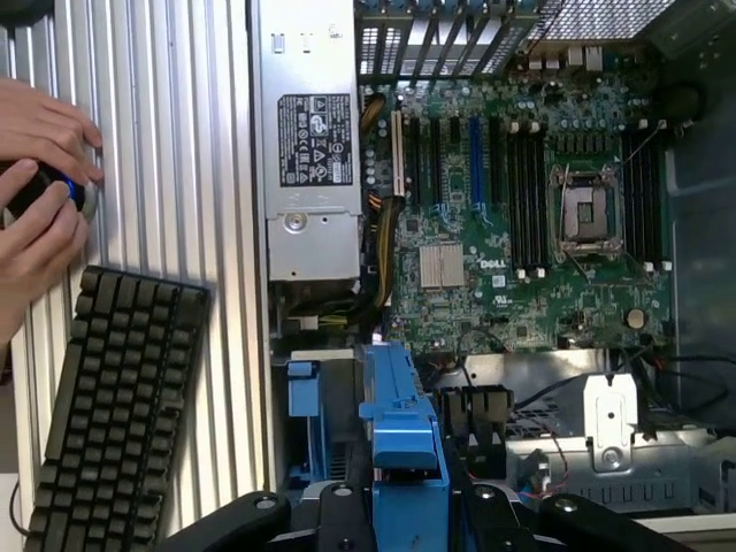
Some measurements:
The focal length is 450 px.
- Can you measure the black keyboard seen at [115, 414] to the surface at [100, 406] in m?
- 0.019 metres
- Guess how far the black keyboard seen at [115, 414] is from the lens. (in m)
- 0.445 metres
- Who is nearer to the camera, the surface at [634, 223] or the surface at [416, 522]?
- the surface at [416, 522]
- The surface at [692, 309] is how far from the camera in m?
- 0.454 metres
